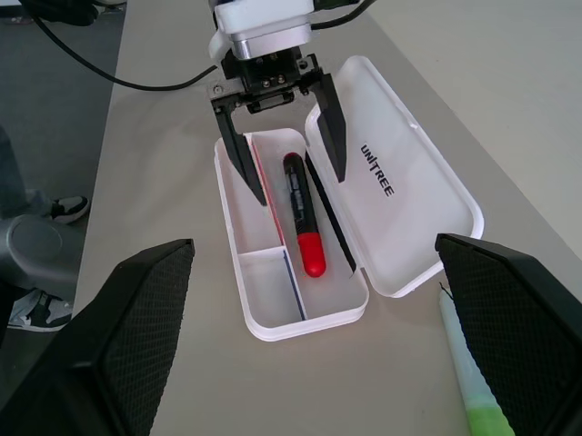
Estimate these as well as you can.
Would you say pixel (374, 203) is behind pixel (53, 254), depth-wise, from the camera's view? Reply YES or NO.
NO
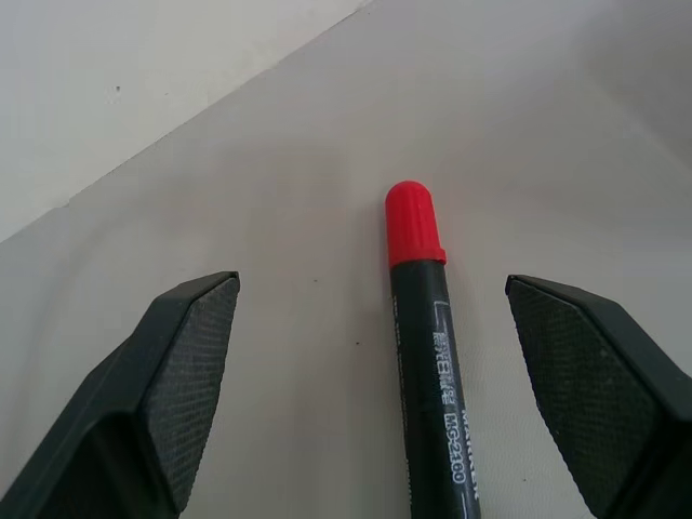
Would you say pixel (177, 357) is behind pixel (477, 477), depth-wise, from the camera's view? Reply YES or NO.
NO
